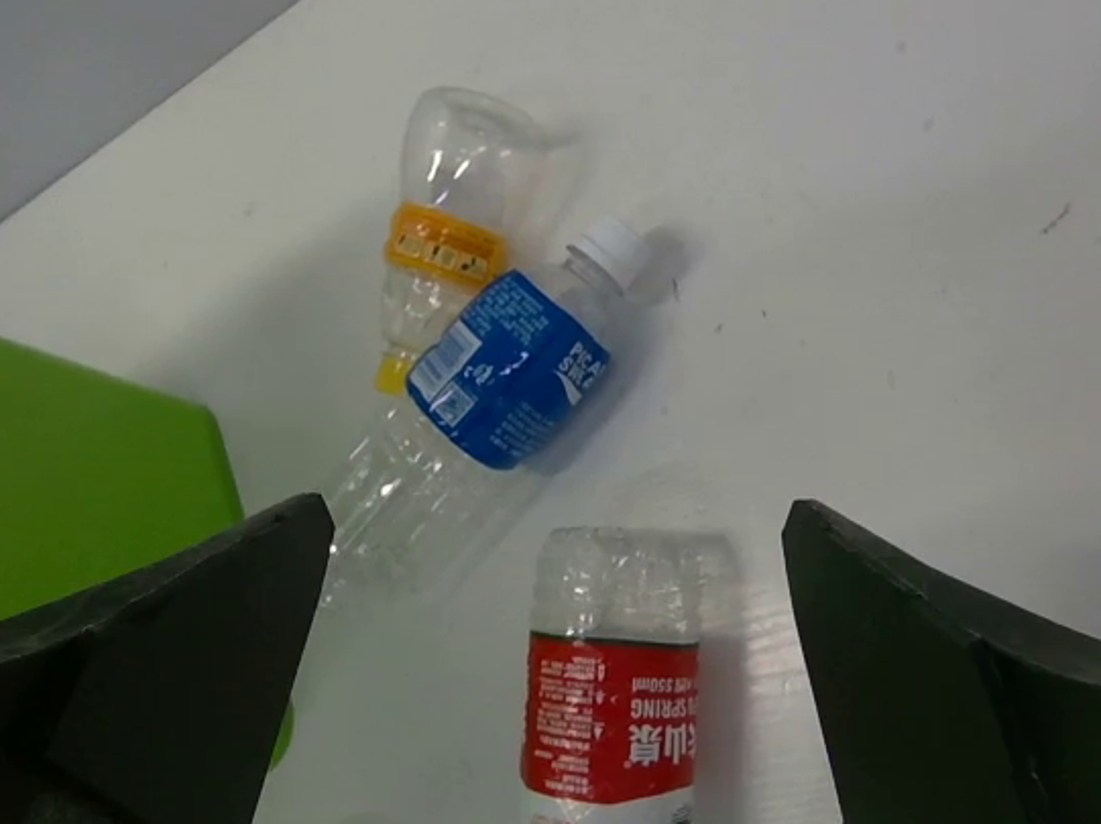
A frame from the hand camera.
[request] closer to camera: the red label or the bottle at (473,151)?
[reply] red label
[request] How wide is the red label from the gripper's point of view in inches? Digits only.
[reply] 2.3
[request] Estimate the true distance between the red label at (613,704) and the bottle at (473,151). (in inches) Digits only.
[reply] 10.5
